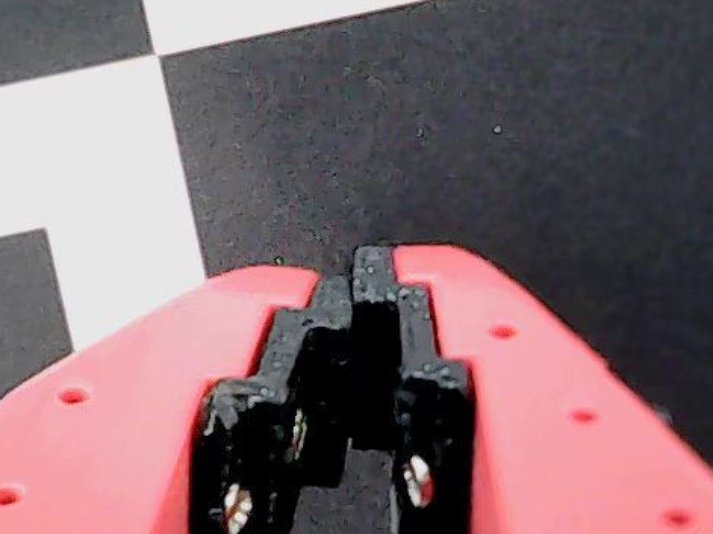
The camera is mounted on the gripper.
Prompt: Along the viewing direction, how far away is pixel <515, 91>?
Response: 9.4 cm

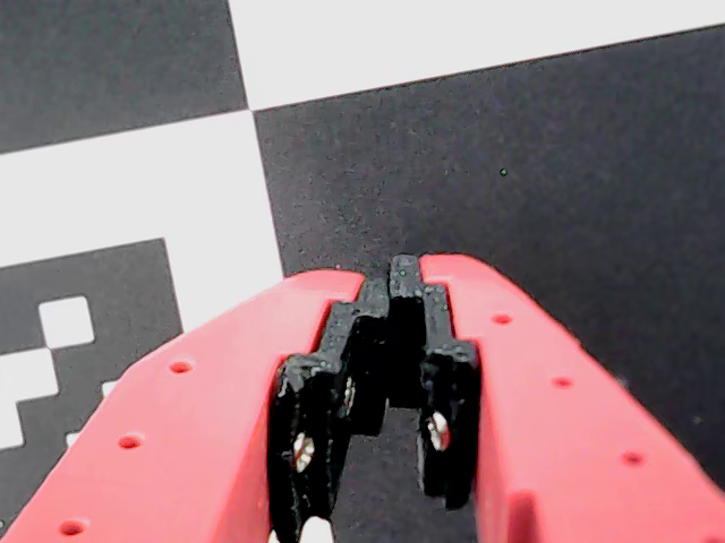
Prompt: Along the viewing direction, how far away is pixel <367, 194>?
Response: 9.5 cm

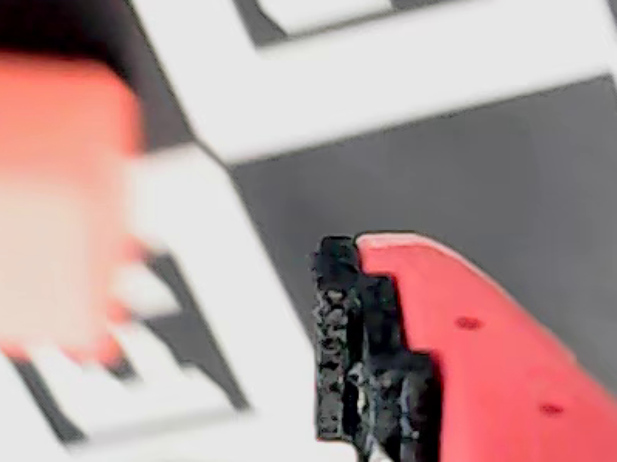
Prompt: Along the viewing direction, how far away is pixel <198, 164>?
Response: 18.5 cm

